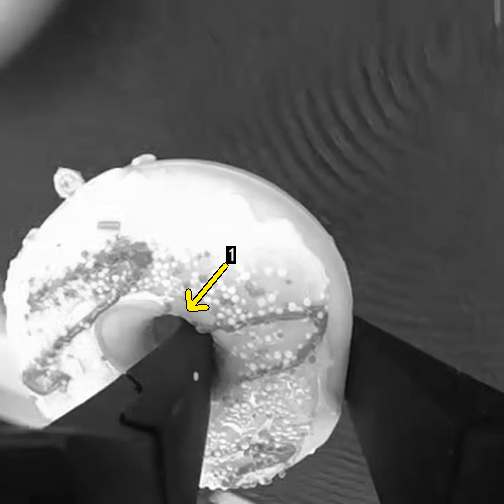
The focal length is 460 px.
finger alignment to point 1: left by 1.9 cm, up by 1.4 cm
